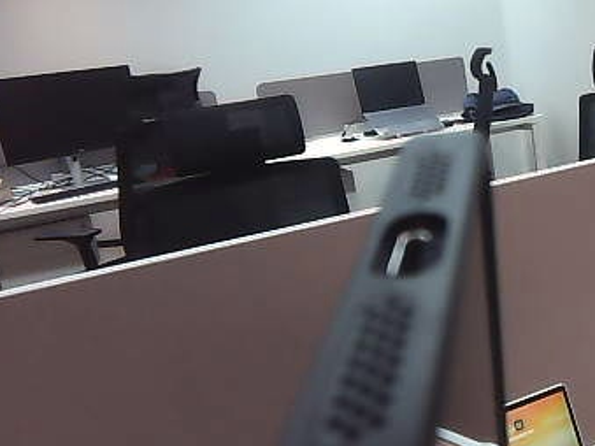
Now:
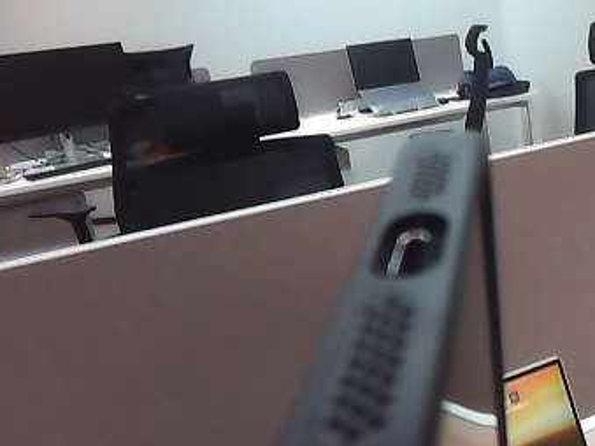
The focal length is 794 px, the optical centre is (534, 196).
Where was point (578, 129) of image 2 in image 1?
[582, 153]
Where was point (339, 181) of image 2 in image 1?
[344, 206]
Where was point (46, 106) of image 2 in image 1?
[53, 129]
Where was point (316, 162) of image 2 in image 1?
[321, 186]
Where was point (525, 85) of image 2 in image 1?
[529, 107]
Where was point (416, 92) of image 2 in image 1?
[421, 115]
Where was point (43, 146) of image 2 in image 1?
[49, 169]
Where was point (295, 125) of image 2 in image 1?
[301, 148]
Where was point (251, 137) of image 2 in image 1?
[257, 161]
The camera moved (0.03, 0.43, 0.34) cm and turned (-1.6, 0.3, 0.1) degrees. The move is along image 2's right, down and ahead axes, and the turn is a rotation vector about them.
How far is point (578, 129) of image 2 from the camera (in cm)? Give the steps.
Match in image 1: (582, 153)
Lens distortion: small
Corrected for the turn = (582, 153) rotated by (1.6, -0.3, -0.1) degrees = (578, 131)
Disparity in y = 131 - 129 = 2 px, too small to triangulate
Estimated depth ≈ 288.6 cm
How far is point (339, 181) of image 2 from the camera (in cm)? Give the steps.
Match in image 1: (344, 206)
Lens distortion: small
Corrected for the turn = (344, 206) rotated by (1.6, -0.3, -0.1) degrees = (340, 184)
Disparity in y = 184 - 181 = 3 px, too small to triangulate
Estimated depth ≈ 203.6 cm
